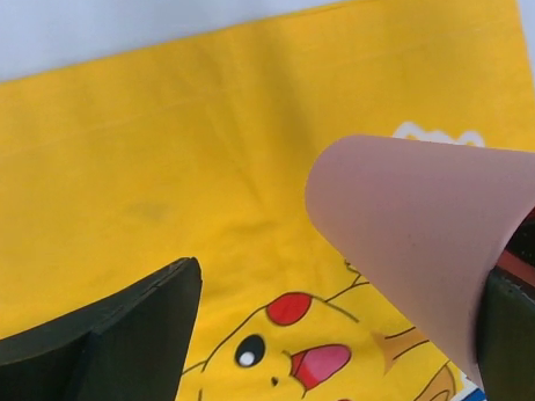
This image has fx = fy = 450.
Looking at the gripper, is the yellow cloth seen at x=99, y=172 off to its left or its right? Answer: left
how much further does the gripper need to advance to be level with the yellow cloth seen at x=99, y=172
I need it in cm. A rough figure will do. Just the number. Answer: 14
